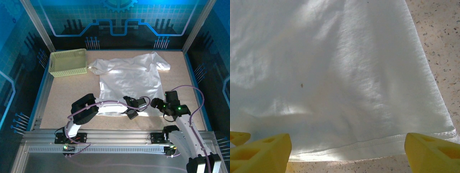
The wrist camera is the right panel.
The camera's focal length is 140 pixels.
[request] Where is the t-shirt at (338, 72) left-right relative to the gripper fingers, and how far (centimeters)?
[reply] 1.1 cm left
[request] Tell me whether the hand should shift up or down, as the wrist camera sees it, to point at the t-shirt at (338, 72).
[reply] up
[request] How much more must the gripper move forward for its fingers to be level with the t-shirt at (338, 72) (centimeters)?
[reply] 9.6 cm
